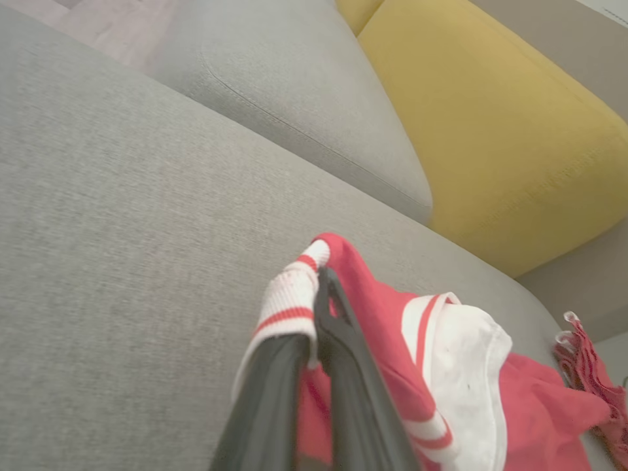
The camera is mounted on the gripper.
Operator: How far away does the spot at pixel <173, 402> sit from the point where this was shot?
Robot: 13.3 centimeters
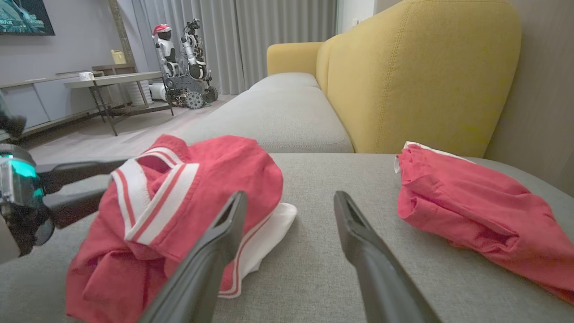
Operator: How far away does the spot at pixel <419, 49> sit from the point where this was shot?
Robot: 45.2 centimeters
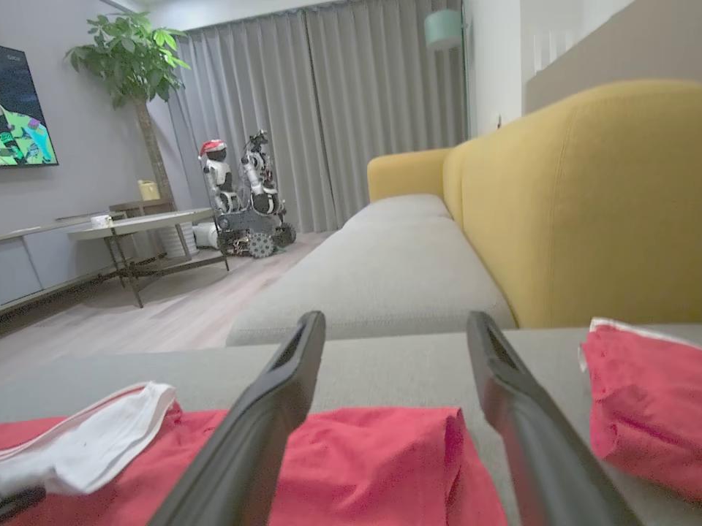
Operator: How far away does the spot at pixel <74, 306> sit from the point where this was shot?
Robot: 231.9 centimeters
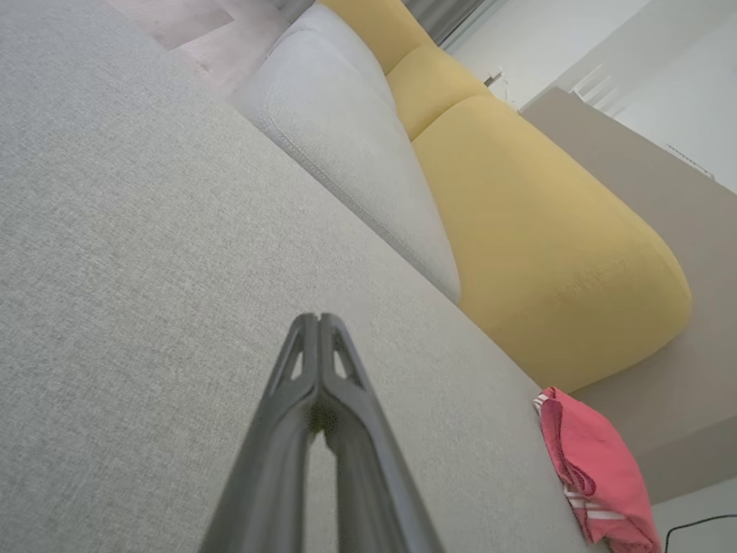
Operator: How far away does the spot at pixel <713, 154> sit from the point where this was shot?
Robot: 143.4 centimeters
